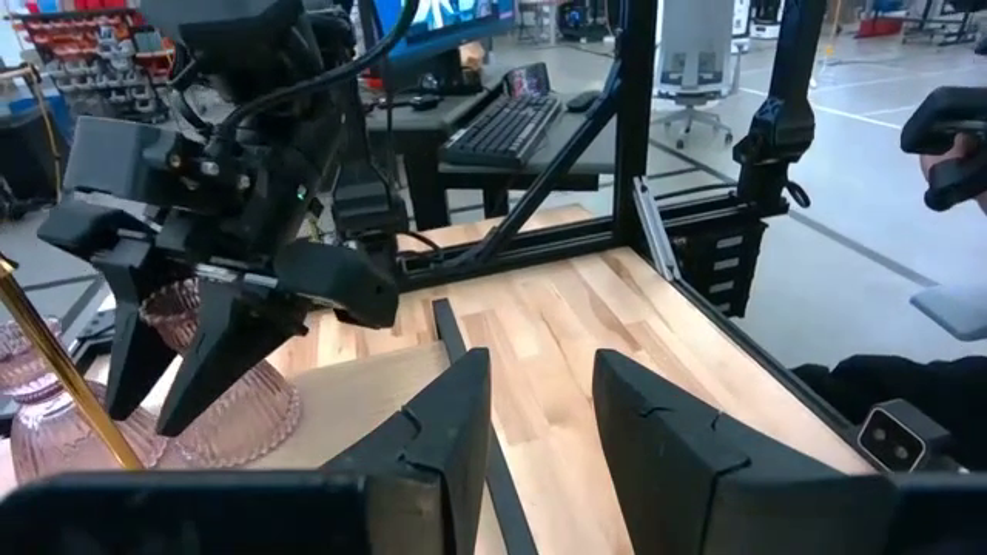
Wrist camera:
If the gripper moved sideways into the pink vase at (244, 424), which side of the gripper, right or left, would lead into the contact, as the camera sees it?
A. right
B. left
B.
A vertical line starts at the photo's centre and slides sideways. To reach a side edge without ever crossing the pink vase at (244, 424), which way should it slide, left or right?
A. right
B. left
A.
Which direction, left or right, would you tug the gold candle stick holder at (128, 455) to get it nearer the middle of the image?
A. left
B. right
B.
